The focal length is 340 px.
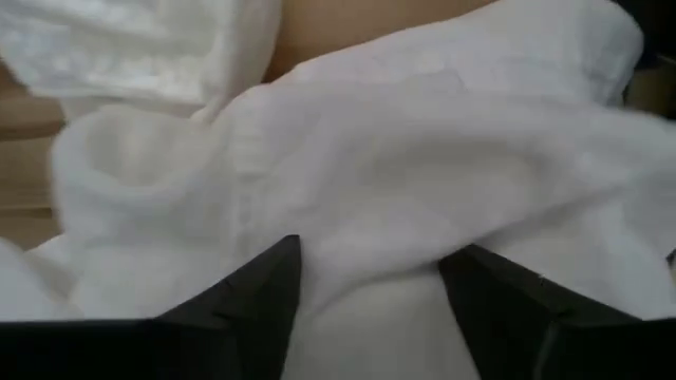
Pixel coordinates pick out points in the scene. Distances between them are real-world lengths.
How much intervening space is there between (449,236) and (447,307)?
0.02 meters

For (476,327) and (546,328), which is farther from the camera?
(476,327)

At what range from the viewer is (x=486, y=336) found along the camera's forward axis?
0.261 feet

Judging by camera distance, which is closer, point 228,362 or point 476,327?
point 228,362

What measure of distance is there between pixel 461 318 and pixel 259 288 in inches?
2.22

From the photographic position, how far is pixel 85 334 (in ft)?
0.11

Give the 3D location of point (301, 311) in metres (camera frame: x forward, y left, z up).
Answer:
(0.107, 0.012, -0.037)

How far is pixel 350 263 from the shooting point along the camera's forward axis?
10.3 centimetres

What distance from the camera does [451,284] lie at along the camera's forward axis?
98 millimetres

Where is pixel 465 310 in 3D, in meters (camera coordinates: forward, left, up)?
(0.090, -0.033, -0.031)

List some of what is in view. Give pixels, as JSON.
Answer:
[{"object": "white cloth", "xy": [349, 158]}]

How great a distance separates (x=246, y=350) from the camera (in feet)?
0.20

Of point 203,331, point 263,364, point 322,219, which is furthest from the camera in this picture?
point 322,219

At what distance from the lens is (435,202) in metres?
0.11

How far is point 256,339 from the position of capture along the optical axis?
0.07 meters

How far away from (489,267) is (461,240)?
2.1 cm

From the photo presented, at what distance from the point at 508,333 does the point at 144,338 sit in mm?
68

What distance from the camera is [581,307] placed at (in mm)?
62
